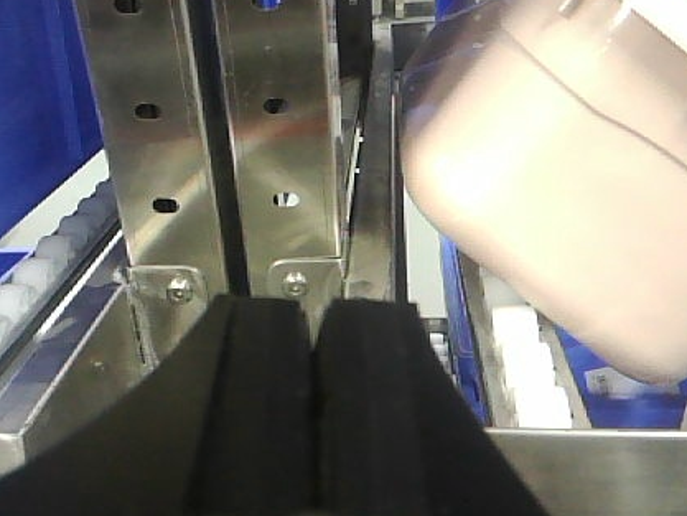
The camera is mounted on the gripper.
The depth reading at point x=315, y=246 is 40.1 cm.
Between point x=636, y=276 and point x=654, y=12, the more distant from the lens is point x=636, y=276.
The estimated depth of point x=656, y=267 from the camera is 38.5 cm.
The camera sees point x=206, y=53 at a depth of 34.0 cm.
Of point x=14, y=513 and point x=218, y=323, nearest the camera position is point x=14, y=513.
